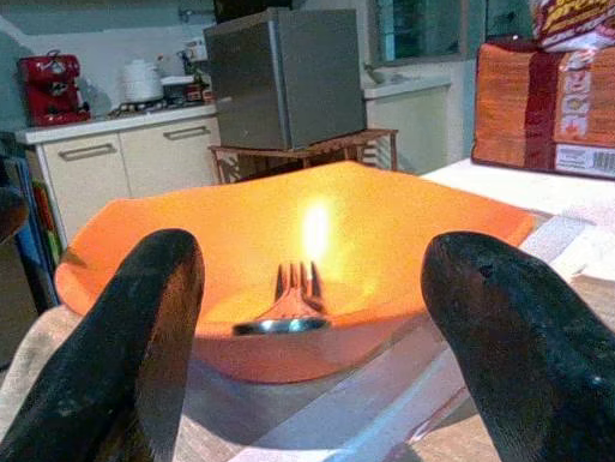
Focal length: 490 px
Input: In terms of depth, which comes first from the camera: the surface at (596, 72) or the surface at (403, 400)?
Output: The surface at (403, 400), it seems.
Input: Checking: how far is the surface at (311, 219) from my camera right now (cm)?
Output: Approximately 29.4 centimetres.
Input: Could you check if the surface at (92, 267) is closer to the camera than 40 centimetres? Answer yes or no.
Output: yes
Input: Could you estimate how far the surface at (403, 425) is from the camera (cm)?
Output: The depth is 17.0 centimetres.
Input: Can you tell if the surface at (348, 385) is more than 47 centimetres away from the camera? Answer yes or no.
Output: no
Input: how far is the surface at (596, 72) from the surface at (325, 415) in real life
Use cm.
Output: About 39.4 centimetres apart.
